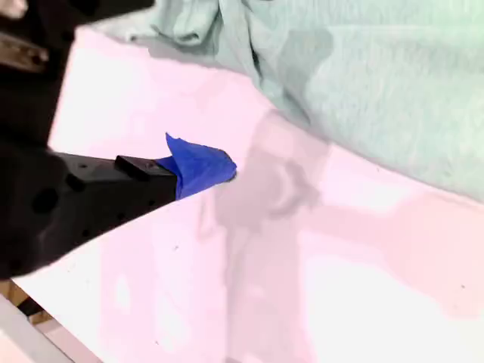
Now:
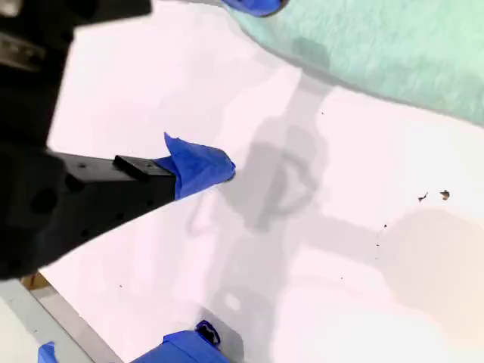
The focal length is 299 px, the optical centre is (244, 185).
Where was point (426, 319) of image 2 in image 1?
out of view
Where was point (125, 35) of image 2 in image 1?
[127, 85]
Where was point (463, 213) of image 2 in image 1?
out of view
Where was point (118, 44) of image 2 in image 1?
[121, 95]
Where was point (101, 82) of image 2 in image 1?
[108, 136]
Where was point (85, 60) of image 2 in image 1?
[86, 113]
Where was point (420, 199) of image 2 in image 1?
out of view
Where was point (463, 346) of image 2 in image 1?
out of view
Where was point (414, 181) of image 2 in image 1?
out of view
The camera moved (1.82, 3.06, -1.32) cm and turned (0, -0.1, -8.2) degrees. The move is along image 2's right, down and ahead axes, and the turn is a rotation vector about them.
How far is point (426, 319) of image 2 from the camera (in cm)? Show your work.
Same point in image 1: out of view, so can't triangulate
Depth ≈ 12.8 cm
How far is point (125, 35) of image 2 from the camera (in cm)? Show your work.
Same point in image 1: (127, 85)
Lens distortion: small
With the camera's turn undone = (127, 85) rotated by (0, 0.1, 8.2) degrees = (143, 69)
Parallax in y = 69 - 35 = 34 px
Pixels from centre = 69 - 185 = -116 px
Depth = (focal length · move down - pixels from centre · move ahead) / parallax = (299 · 3.06 - (-116) · (-1.32)) / 34 = (914.94 - 153.12) / 34 = 761.82 / 34 = 22.4 cm
